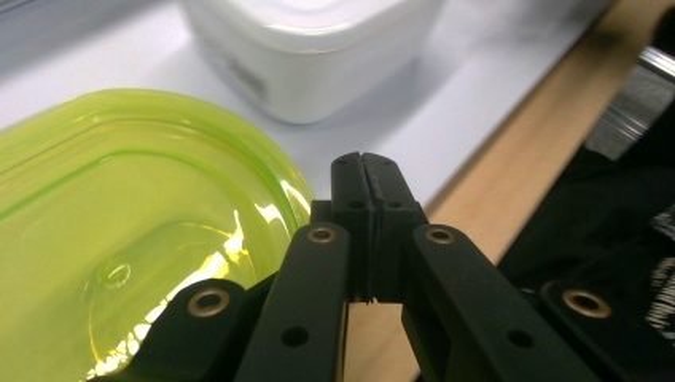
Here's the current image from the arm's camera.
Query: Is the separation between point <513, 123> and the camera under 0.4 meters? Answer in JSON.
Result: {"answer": true}
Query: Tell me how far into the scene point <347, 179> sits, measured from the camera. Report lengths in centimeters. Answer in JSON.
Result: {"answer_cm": 10.7}
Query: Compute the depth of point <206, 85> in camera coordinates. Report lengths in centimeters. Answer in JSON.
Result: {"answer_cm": 18.7}
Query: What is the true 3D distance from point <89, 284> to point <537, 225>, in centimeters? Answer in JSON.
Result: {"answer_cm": 25.4}
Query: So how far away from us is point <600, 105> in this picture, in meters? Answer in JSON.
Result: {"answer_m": 0.240}
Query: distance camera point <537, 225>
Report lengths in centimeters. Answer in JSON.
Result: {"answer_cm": 23.7}
